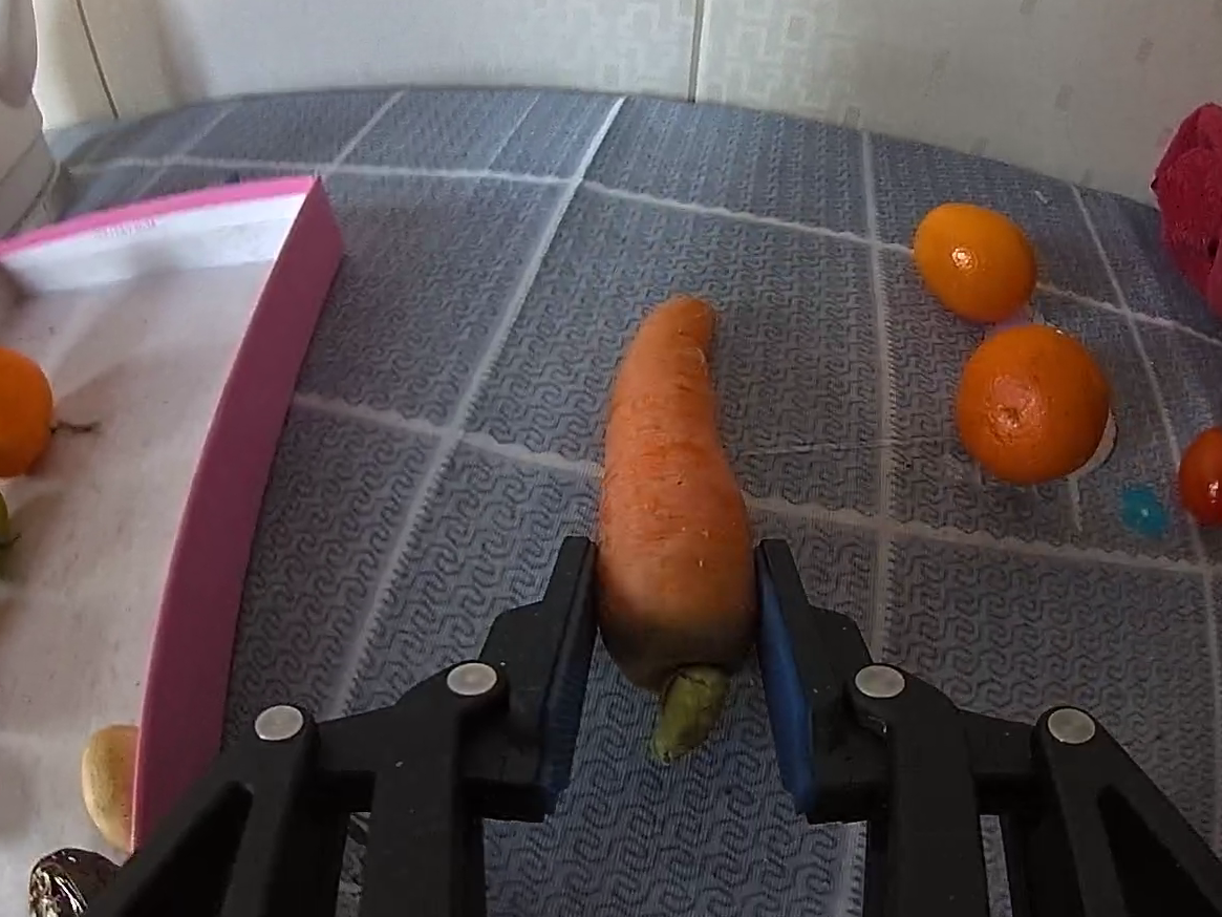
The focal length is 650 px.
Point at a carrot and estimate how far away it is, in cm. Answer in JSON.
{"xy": [679, 591], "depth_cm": 9.9}
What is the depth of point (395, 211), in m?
0.204
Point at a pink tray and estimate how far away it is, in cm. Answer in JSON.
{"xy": [172, 316], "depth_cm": 16.7}
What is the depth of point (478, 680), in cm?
7.4
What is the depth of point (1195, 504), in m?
0.137
